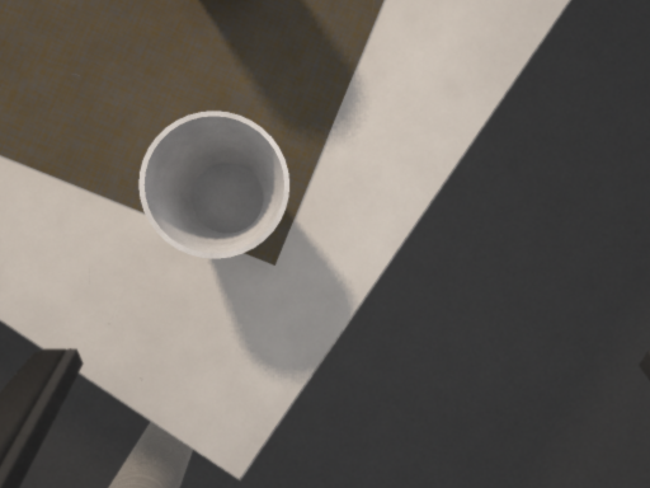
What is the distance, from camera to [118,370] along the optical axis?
13.14 inches

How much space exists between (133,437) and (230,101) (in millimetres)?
971

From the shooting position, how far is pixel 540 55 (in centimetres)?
116.8

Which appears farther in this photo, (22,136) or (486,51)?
(486,51)

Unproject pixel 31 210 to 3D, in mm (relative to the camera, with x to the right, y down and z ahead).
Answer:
(-217, -25, 324)

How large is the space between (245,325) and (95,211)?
0.141 meters

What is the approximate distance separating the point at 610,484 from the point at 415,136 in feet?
4.196

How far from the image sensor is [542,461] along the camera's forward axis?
1177mm

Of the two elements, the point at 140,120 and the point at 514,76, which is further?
the point at 514,76

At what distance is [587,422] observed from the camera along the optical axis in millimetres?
1192

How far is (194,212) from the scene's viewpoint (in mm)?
333

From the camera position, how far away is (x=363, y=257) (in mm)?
357

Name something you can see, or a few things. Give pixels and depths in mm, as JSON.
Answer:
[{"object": "cup", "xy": [213, 184], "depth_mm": 336}]

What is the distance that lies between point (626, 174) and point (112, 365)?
4.329ft

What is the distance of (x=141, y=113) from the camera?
332 millimetres

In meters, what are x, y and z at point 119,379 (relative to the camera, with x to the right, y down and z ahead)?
(-0.153, 0.100, 0.334)

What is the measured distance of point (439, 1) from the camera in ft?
1.193
